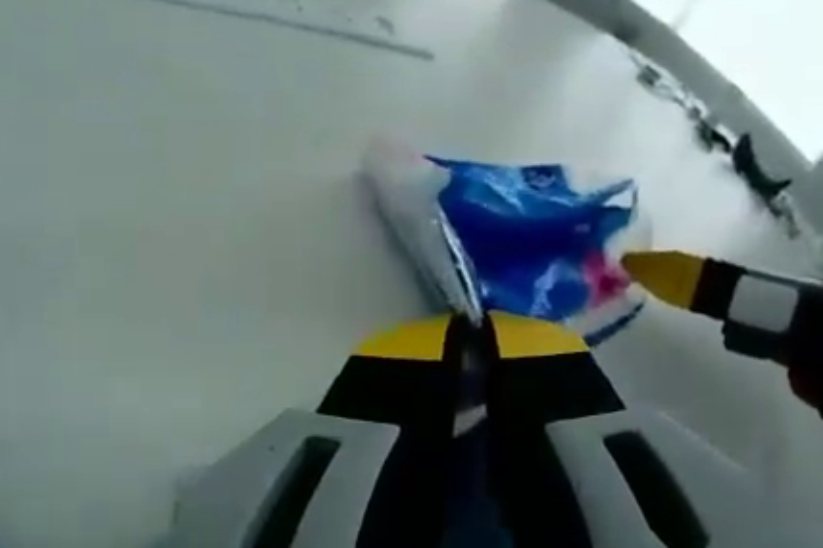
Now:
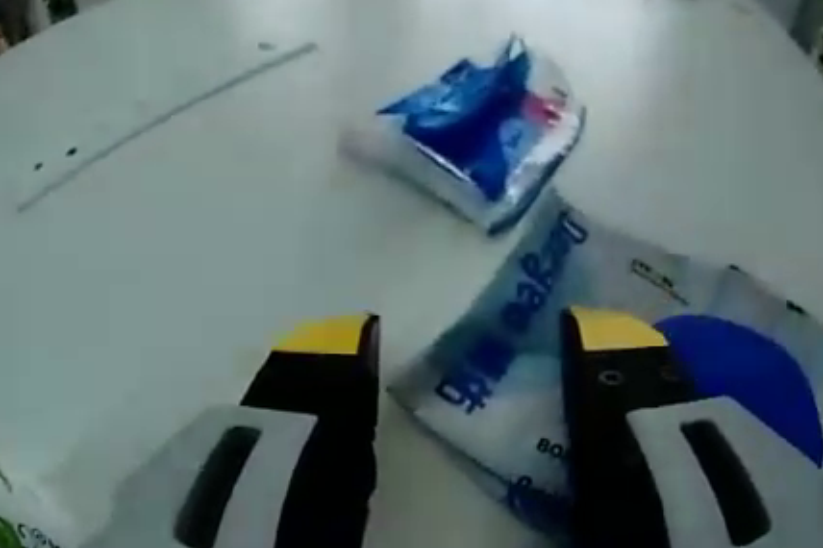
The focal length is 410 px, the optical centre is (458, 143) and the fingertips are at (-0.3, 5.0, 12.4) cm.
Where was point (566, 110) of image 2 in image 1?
[624, 293]
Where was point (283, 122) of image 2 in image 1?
[339, 102]
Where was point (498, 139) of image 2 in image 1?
[539, 274]
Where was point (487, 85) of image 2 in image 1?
[563, 204]
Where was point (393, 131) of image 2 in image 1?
[426, 182]
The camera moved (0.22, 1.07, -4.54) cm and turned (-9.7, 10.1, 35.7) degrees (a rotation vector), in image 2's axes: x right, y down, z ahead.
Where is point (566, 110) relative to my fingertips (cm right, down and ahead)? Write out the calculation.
Same point in image 1: (624, 293)
Lens distortion: too large to triangulate
Depth: about 27.4 cm
Right of the camera: about 7.4 cm
Down from the camera: about -2.3 cm
Offset = (right, down, depth) - fingertips = (7.4, -2.3, 27.4) - (-0.3, 5.0, 12.4) = (7.7, -7.3, 15.0) cm
Would the fingertips close on that exact spot? no
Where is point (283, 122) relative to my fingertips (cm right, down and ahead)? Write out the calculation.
Same point in image 1: (339, 102)
Lens distortion: too large to triangulate
Depth: about 24.5 cm
Right of the camera: about -11.2 cm
Down from the camera: about -1.4 cm
Offset = (right, down, depth) - fingertips = (-11.2, -1.4, 24.5) - (-0.3, 5.0, 12.4) = (-10.9, -6.4, 12.1) cm
Would the fingertips close on that exact spot? no
